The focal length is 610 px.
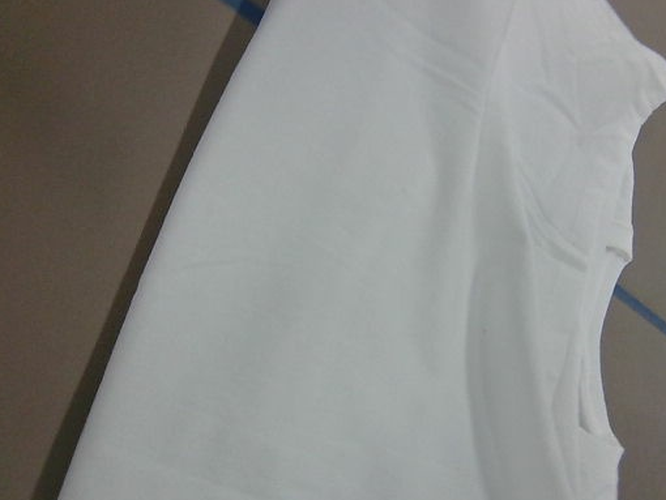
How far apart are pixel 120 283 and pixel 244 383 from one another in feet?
0.241

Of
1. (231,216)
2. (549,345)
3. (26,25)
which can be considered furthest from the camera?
(549,345)

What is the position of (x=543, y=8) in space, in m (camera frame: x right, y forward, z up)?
(0.148, 0.419, 0.170)

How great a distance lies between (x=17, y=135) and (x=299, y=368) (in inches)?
6.29

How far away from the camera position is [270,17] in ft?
0.956

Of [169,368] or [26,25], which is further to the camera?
[169,368]

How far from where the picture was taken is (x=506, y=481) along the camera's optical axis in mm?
386

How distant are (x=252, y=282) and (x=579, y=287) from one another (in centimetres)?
27.0

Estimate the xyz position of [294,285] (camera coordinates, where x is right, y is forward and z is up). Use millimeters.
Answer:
(-19, 301, -17)

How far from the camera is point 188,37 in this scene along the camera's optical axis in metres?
0.272

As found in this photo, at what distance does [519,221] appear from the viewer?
15.50 inches

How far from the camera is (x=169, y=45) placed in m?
0.267

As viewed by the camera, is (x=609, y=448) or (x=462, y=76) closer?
(x=462, y=76)

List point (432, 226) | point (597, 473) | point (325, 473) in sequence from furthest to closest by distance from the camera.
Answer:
1. point (597, 473)
2. point (432, 226)
3. point (325, 473)

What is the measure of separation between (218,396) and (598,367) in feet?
1.048

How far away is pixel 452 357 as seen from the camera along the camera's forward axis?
361 millimetres

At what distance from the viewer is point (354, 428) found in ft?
1.056

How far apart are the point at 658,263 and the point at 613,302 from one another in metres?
0.082

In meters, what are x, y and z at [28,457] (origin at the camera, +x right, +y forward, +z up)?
(-0.116, 0.237, -0.079)

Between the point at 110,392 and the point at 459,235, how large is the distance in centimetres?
20.9

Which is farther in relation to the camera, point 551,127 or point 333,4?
point 551,127

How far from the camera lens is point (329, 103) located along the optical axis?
308 millimetres

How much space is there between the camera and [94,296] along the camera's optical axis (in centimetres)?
25.0
